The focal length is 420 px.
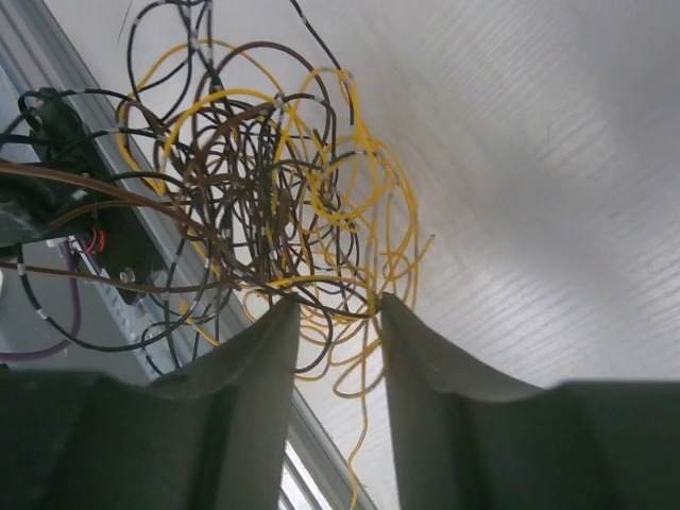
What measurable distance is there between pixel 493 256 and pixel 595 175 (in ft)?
0.17

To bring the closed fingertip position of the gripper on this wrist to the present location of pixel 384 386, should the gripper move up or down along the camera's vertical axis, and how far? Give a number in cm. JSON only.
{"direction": "down", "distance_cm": 6.0}

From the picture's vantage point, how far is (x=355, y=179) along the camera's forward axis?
8.75 inches

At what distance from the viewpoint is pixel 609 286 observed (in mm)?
172

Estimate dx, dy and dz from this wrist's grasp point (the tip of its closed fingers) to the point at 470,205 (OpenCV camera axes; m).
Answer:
(0.061, -0.041, 0.045)

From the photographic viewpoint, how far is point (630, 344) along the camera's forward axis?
6.80 inches

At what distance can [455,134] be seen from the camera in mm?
190

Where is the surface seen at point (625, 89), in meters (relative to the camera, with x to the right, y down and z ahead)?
(0.106, -0.062, 0.154)

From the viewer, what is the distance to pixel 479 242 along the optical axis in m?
0.20

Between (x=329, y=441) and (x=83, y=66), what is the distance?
0.35m

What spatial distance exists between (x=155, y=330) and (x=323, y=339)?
18.6cm

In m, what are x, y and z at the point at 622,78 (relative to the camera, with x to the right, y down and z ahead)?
(0.104, -0.066, 0.153)

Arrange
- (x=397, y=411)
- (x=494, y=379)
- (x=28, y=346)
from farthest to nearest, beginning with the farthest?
(x=28, y=346), (x=397, y=411), (x=494, y=379)

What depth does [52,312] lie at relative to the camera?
0.48 m

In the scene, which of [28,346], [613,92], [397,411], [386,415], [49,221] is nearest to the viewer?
[397,411]

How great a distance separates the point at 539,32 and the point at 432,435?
0.17m

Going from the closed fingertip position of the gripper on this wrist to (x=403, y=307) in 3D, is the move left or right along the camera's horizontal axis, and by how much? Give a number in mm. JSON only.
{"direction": "right", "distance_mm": 20}

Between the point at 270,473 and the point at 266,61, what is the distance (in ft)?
0.70

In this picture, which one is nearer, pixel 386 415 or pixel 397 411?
pixel 397 411

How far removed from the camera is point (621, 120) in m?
0.16

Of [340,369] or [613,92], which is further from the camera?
[340,369]

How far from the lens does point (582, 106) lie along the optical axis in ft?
0.53

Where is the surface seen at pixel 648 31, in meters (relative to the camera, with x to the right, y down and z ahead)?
(0.109, -0.080, 0.147)

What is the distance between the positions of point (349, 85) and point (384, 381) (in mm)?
167

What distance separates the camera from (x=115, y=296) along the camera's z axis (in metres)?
0.39

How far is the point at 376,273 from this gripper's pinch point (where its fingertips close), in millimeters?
80

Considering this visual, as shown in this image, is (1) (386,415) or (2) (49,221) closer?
(1) (386,415)
